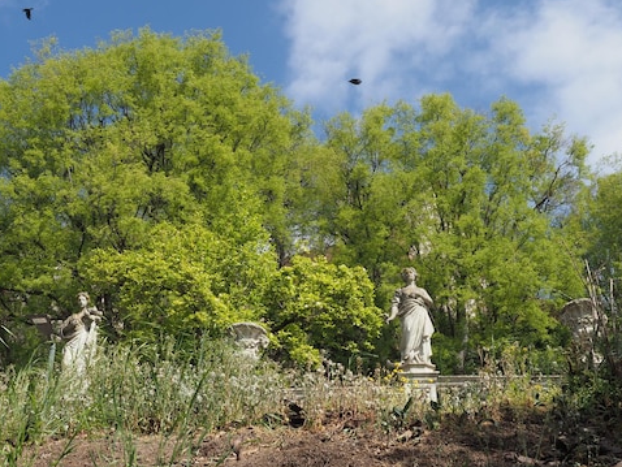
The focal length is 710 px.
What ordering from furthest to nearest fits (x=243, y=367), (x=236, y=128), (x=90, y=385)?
(x=236, y=128), (x=243, y=367), (x=90, y=385)

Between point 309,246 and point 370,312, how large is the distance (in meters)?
5.07

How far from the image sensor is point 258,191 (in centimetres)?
2155

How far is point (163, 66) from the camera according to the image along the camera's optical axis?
69.2 ft

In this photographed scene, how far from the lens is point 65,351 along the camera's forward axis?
456 inches

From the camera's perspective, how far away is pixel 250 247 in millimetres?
17501

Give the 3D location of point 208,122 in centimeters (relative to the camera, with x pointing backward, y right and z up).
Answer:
(-2081, -299, 324)

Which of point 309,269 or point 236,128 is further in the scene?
point 236,128

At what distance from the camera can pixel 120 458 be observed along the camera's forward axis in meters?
4.33

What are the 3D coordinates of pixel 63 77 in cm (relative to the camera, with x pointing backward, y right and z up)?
(-1987, -694, 437)

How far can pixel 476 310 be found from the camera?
19636 mm

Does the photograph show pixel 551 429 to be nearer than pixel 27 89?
Yes

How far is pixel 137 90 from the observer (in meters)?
21.1

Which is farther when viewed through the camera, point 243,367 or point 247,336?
point 247,336

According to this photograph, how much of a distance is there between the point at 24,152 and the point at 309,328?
9.24 meters

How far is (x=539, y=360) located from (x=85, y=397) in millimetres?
5864

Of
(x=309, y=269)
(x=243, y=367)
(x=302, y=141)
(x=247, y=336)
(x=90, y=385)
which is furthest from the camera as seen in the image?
(x=302, y=141)

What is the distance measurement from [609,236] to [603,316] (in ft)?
65.4

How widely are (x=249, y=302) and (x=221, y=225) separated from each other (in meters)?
2.27

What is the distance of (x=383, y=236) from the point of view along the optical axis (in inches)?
810

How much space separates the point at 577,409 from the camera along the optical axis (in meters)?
5.00

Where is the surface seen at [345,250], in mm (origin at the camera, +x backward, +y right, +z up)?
(-20929, 1013, -496)

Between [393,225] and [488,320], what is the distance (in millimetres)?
3864
